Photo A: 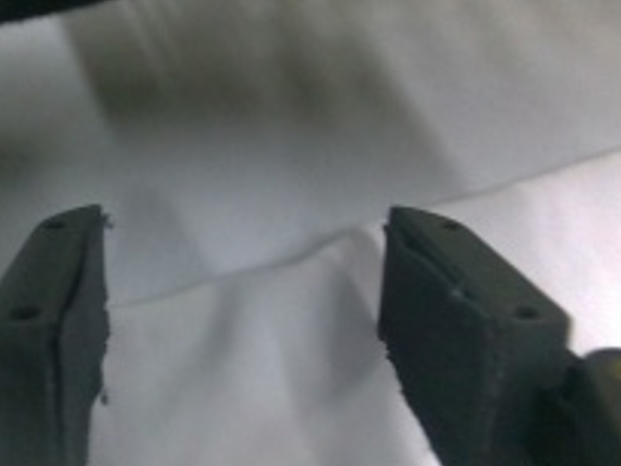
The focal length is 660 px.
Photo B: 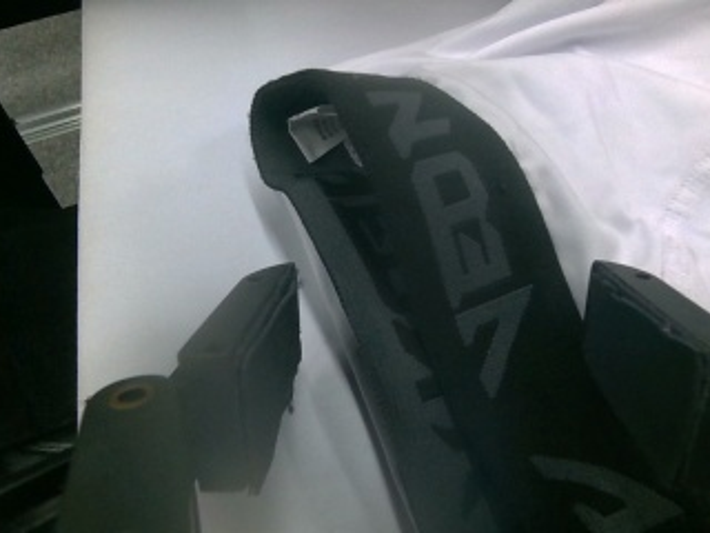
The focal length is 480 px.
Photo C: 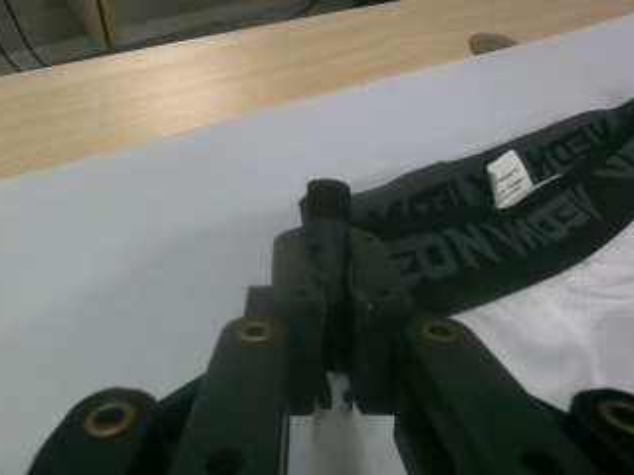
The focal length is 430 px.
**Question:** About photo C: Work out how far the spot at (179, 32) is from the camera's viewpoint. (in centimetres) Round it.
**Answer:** ~135 cm

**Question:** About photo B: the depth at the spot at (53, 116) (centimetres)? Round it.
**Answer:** ~123 cm

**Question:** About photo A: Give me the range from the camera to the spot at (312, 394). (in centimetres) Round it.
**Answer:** ~11 cm

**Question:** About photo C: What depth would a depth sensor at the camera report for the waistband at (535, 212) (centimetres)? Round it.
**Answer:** ~19 cm

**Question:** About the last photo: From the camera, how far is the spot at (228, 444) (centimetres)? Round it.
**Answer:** ~5 cm

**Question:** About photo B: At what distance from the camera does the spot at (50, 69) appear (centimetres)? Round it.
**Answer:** ~133 cm

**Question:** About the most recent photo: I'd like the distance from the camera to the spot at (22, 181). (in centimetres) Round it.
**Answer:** ~17 cm

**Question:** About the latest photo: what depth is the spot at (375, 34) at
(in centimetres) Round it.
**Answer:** ~32 cm

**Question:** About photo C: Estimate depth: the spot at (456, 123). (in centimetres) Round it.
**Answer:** ~24 cm

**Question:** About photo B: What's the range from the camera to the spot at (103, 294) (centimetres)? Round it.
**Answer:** ~14 cm

